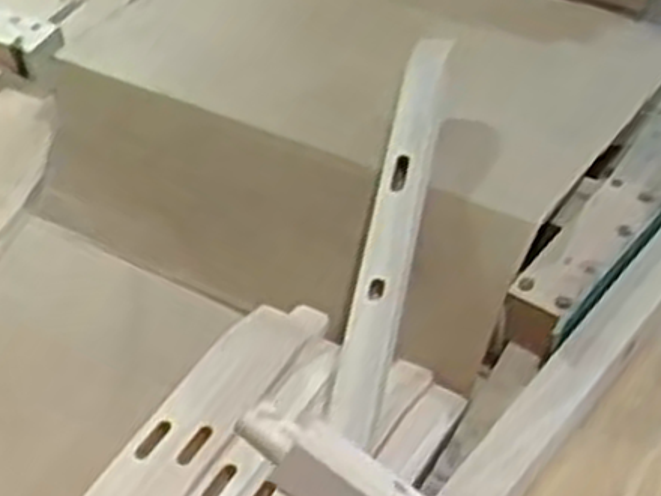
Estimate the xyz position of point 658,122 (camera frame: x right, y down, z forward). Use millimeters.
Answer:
(333, -127, 1230)

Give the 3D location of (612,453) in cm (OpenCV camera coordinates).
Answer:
(20.9, 15.3, 90.0)

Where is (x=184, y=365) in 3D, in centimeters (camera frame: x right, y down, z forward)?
(-12.8, 10.3, 104.5)

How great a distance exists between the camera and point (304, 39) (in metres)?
1.331

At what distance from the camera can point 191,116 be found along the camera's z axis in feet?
3.577

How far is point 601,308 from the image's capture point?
95.0 cm

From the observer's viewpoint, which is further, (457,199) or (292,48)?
(292,48)

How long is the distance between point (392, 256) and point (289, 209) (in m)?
0.237

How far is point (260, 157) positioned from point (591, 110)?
0.340 m

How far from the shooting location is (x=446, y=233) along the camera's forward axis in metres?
1.058

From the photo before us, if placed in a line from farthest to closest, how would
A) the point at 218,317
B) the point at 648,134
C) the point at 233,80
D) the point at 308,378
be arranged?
the point at 233,80 > the point at 648,134 > the point at 218,317 > the point at 308,378

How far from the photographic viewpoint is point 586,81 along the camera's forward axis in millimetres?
1191

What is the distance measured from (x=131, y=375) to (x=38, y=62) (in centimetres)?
41.8

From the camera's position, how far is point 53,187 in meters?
1.126

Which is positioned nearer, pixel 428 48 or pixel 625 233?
pixel 625 233

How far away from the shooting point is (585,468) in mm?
887

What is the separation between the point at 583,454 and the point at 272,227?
1.237 ft

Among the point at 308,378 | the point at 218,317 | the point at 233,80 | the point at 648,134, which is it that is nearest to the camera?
the point at 308,378

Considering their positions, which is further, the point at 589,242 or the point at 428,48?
the point at 428,48

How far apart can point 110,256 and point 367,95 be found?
346mm

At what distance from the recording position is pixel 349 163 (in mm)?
1072

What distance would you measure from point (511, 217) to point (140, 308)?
34.0 cm

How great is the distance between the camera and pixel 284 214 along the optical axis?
3.666ft
